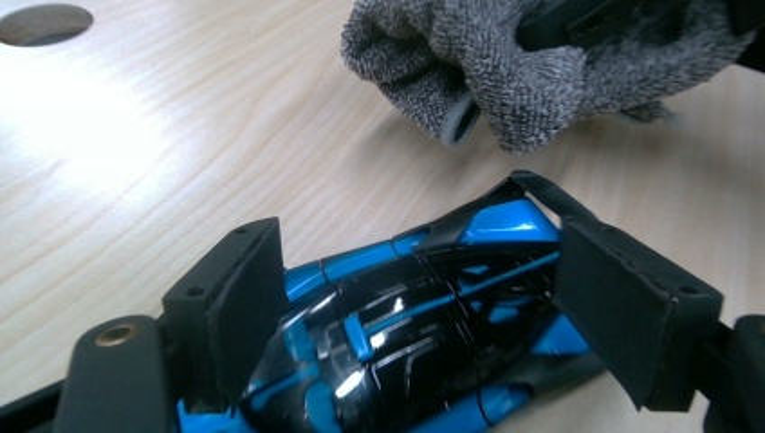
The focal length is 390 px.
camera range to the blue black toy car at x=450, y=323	10.6 cm
